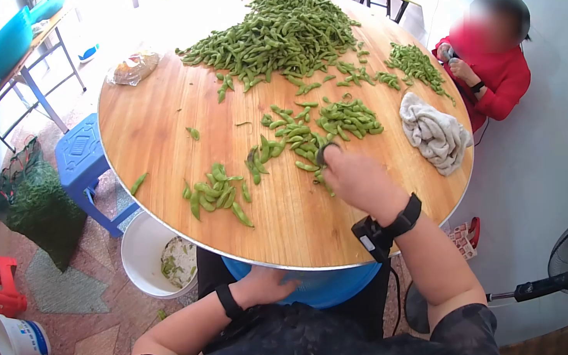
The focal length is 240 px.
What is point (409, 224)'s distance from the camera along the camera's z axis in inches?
10.84

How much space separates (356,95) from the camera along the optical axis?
535mm

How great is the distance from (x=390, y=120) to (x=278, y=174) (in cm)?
31.4

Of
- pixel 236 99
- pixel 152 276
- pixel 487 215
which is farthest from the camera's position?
pixel 487 215

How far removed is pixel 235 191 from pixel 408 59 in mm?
685

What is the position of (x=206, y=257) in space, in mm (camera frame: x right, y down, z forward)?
(-208, 213, 582)

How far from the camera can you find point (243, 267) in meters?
0.458

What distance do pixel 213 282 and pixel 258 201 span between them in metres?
0.295

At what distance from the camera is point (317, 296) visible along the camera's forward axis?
422mm

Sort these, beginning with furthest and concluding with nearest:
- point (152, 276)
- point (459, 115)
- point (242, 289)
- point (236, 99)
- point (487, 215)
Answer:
point (487, 215) → point (152, 276) → point (459, 115) → point (236, 99) → point (242, 289)

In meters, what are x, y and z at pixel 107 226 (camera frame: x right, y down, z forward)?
(-0.893, 0.240, 0.934)

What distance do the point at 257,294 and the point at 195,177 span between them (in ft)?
0.731

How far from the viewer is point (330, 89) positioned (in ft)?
1.733

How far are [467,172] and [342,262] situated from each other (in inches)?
17.36

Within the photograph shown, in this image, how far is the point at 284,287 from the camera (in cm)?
38.3

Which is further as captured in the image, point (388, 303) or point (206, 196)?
point (388, 303)

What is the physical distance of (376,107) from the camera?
0.531 m

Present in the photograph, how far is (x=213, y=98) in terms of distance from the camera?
473mm

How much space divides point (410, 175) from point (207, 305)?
0.462m

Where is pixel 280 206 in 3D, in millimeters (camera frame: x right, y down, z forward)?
(-6, 49, 390)

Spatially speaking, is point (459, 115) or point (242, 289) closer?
point (242, 289)

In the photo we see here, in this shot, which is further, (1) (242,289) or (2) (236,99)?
(2) (236,99)

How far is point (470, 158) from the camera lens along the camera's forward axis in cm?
51.5
